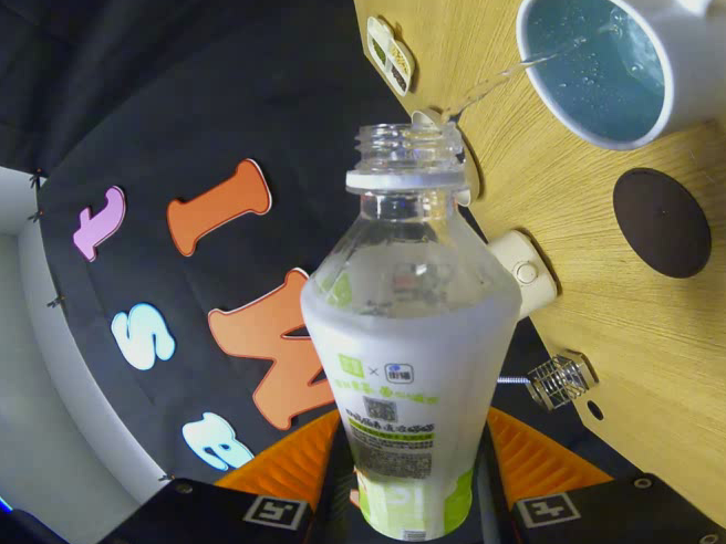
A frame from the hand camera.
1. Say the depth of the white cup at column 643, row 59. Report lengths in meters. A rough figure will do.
0.11 m.
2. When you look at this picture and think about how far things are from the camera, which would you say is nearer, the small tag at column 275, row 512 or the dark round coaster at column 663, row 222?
The small tag.
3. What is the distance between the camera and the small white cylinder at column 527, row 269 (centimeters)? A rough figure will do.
44 cm.
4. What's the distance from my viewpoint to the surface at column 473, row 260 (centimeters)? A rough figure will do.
9 cm.
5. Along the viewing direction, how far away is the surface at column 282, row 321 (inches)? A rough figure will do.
32 in.
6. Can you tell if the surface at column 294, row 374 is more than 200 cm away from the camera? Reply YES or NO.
NO.
